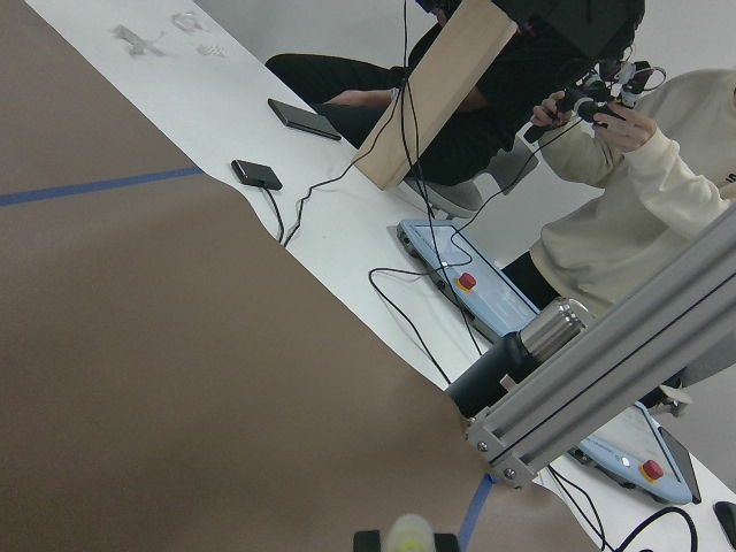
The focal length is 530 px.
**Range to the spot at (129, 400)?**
12.0 in, roughly.

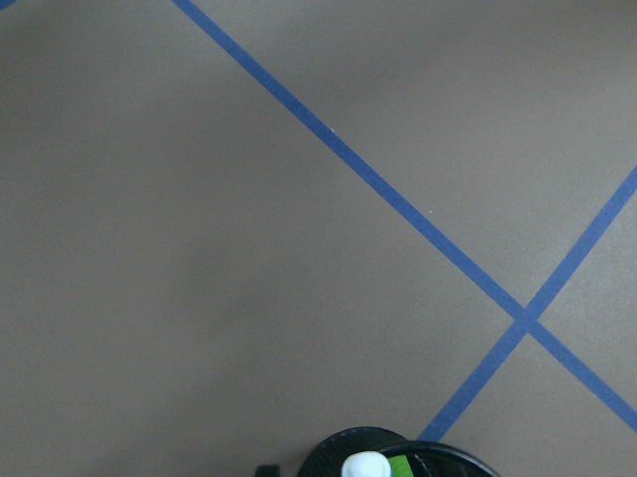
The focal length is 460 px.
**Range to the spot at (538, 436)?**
10.3 in, roughly.

